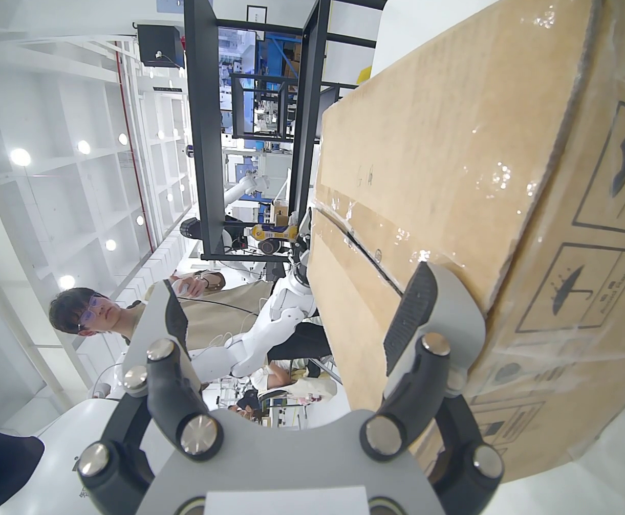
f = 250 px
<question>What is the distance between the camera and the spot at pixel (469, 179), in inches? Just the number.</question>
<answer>3.4</answer>
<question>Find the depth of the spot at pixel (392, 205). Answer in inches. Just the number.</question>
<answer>5.6</answer>
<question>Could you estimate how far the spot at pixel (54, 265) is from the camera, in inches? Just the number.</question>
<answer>133.9</answer>
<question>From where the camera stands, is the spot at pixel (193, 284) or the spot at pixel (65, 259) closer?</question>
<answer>spot at pixel (193, 284)</answer>
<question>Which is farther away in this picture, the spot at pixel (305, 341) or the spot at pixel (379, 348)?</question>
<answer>spot at pixel (305, 341)</answer>
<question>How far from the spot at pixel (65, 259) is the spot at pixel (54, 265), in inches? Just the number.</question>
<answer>6.0</answer>
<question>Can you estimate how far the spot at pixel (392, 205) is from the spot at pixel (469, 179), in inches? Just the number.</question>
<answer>2.2</answer>
